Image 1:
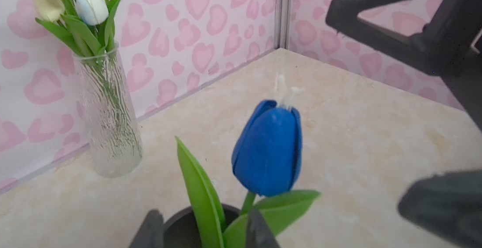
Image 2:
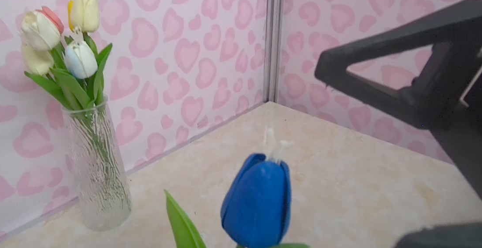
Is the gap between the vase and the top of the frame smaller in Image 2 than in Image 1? no
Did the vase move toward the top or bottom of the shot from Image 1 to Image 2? bottom
